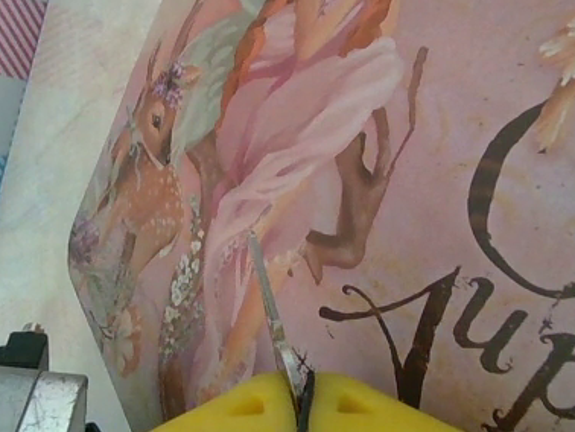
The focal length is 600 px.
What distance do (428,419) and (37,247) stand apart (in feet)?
1.570

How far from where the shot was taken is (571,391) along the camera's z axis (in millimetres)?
73

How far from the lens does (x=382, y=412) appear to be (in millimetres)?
79

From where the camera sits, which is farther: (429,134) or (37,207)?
(37,207)

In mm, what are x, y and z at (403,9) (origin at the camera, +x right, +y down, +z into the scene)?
(20, -35, 100)

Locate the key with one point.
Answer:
(273, 311)

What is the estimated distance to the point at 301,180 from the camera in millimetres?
117

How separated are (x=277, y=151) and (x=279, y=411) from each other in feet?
0.191

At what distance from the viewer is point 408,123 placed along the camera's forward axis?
0.097 metres

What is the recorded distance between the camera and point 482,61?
0.287 ft

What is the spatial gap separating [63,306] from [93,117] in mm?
139

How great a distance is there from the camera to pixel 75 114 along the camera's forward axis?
47.0 cm

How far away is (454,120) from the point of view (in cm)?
9.1

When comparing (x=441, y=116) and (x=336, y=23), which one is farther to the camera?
(x=336, y=23)

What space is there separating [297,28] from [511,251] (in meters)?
0.066

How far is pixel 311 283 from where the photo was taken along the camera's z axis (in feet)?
0.367

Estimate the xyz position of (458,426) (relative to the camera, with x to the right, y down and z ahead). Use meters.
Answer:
(0.024, 0.030, 0.085)

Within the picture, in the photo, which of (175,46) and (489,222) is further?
(175,46)

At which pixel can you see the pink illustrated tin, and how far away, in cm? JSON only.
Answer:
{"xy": [543, 46], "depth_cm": 8.0}
